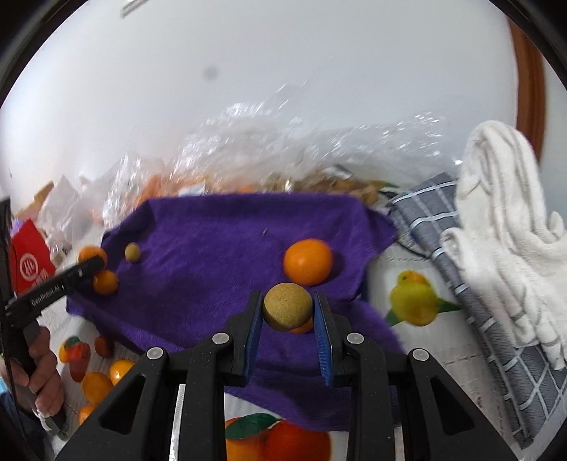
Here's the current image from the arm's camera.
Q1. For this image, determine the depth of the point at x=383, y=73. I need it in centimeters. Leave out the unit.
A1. 24.4

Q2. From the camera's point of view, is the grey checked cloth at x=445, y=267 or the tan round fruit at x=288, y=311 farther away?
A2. grey checked cloth

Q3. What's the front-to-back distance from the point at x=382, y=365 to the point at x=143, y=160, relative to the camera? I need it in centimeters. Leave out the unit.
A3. 27.1

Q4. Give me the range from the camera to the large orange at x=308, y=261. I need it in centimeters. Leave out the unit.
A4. 17.7

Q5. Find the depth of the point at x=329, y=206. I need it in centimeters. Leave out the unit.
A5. 24.8

